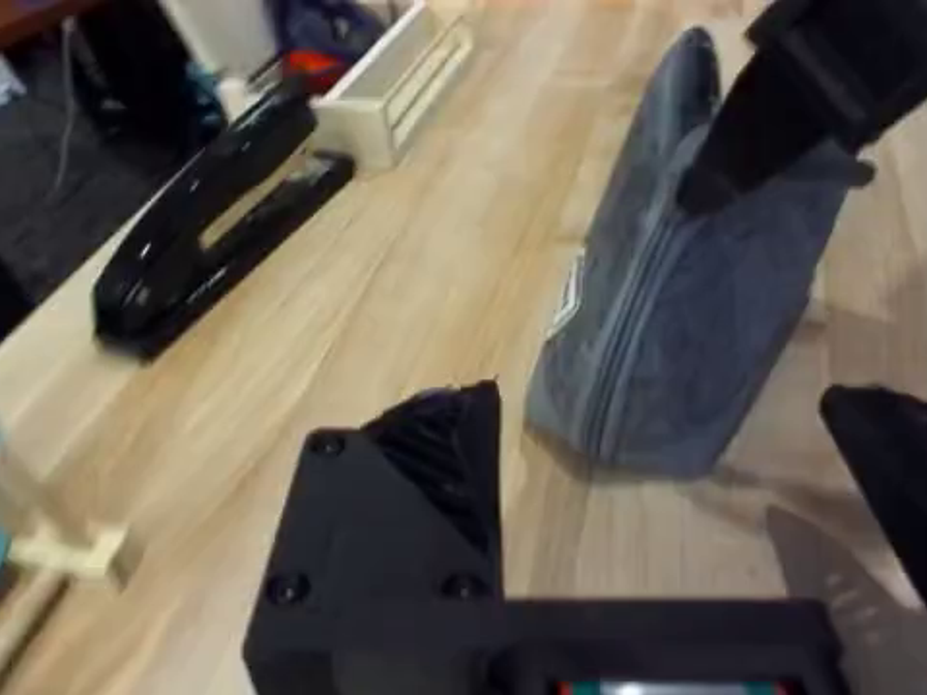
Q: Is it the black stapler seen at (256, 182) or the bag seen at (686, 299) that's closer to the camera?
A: The bag.
